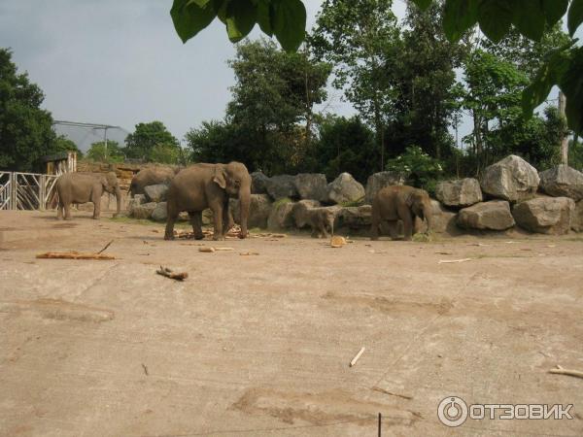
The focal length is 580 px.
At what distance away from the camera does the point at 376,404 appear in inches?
184

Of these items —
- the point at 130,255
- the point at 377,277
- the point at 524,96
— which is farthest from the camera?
the point at 130,255

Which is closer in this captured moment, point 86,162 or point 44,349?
point 44,349

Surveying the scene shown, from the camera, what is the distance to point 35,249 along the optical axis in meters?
12.1

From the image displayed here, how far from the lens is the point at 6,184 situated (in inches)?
1047

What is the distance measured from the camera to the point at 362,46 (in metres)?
19.7

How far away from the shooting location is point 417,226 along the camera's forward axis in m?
15.7

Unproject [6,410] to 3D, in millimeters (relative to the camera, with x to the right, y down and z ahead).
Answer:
(-2367, 1593, 4824)

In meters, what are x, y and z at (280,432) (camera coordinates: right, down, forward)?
(-0.08, 1.61, 4.36)

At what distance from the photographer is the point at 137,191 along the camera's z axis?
2795cm

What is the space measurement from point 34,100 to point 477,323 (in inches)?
1521

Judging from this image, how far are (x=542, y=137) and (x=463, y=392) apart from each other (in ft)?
46.3

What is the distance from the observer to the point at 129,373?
532cm

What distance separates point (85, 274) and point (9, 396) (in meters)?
2.64

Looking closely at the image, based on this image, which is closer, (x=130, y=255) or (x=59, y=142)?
(x=130, y=255)

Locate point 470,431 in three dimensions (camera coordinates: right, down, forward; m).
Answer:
(1.33, 1.58, 4.30)

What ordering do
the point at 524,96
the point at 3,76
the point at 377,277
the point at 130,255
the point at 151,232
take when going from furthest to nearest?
the point at 3,76 > the point at 151,232 > the point at 130,255 > the point at 377,277 > the point at 524,96

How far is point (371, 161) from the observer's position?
65.3ft

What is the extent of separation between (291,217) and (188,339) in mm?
11704

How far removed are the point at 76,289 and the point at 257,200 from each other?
39.5 feet

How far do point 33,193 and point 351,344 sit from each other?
2612 cm

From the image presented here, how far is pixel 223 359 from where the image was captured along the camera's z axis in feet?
18.2

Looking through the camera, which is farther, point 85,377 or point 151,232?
point 151,232
